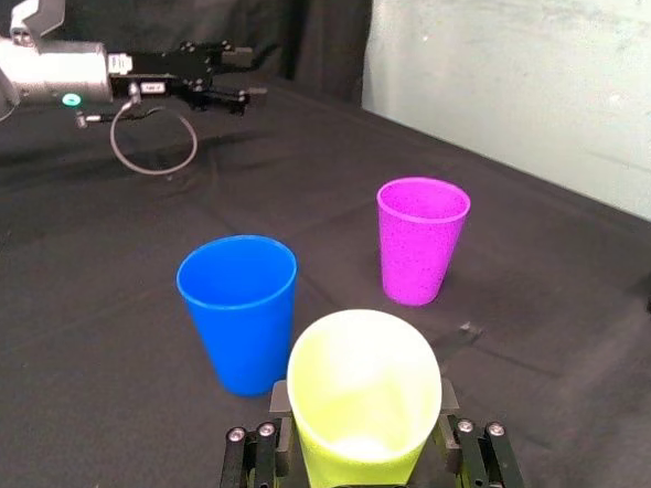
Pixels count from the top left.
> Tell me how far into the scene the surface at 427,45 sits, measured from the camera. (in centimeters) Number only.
90.5
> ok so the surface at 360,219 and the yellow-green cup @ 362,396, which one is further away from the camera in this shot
surface at 360,219
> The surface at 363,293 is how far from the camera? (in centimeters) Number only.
34.4
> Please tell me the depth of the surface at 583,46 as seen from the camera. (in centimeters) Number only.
66.5
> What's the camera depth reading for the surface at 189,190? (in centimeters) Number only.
48.8
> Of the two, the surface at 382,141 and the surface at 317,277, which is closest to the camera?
surface at 317,277
